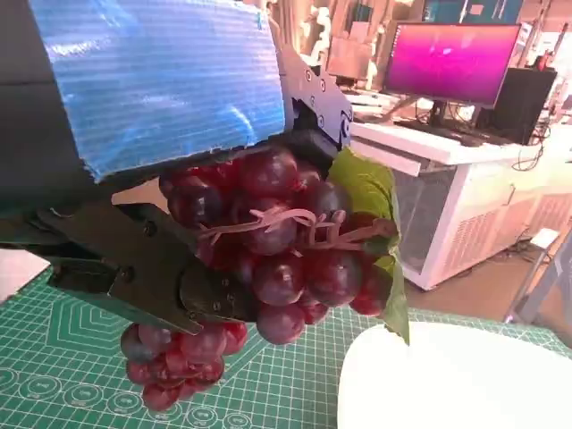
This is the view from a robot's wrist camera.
depth at the mat at pixel <54, 358>: 0.28m
the mat at pixel <54, 358> → the pink-lit monitor at pixel <451, 63> length: 1.78m
depth of the plate at pixel <456, 376>: 0.30m
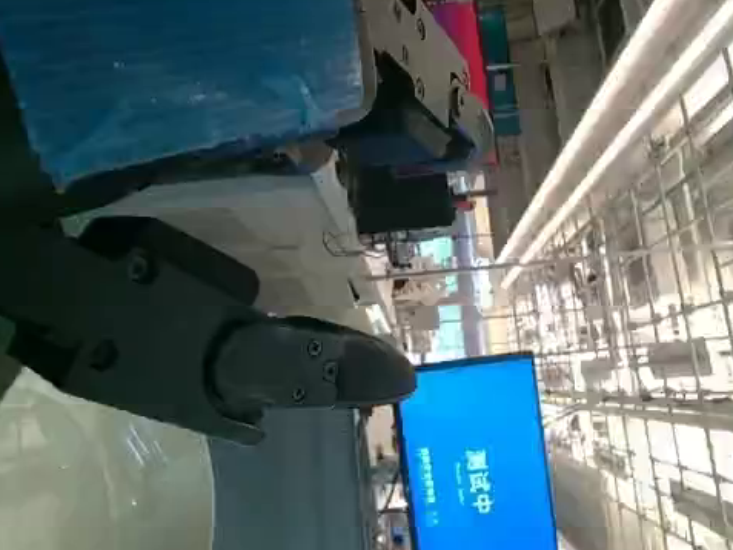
depth at the spot at pixel <418, 467>: 1.24m
the spot at pixel <338, 226> → the plate at pixel <46, 518> length: 1.71m
depth of the plate at pixel <46, 518>: 0.32m
